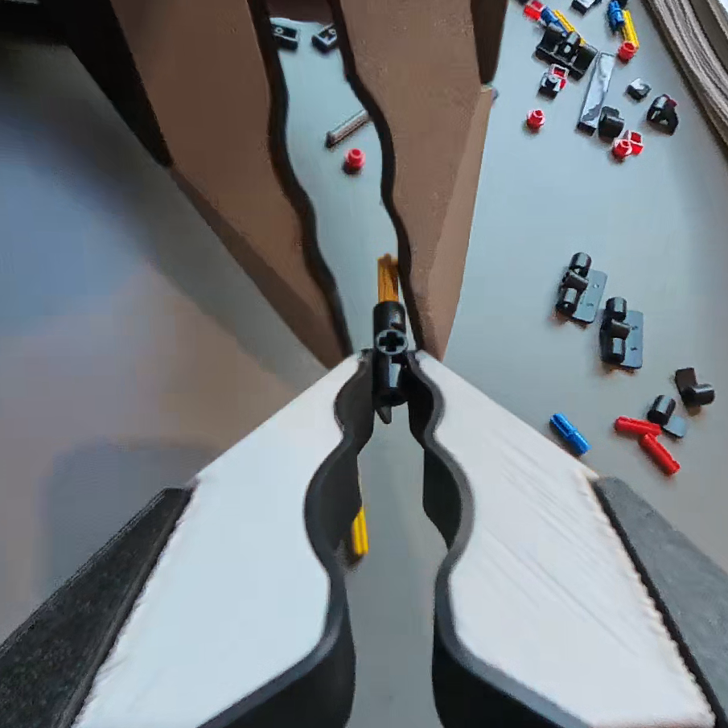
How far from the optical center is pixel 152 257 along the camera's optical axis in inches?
8.38

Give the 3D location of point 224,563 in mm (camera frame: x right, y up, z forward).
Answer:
(-17, -26, 81)

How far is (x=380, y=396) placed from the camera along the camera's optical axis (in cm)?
13.7

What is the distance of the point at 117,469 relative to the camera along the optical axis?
18.1 cm

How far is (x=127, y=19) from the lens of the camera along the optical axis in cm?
13.0

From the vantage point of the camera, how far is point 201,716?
0.062 metres

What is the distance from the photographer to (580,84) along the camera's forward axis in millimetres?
289

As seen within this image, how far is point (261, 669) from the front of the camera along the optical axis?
0.067 m

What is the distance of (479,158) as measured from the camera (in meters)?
0.142

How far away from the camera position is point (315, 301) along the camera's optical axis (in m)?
0.148
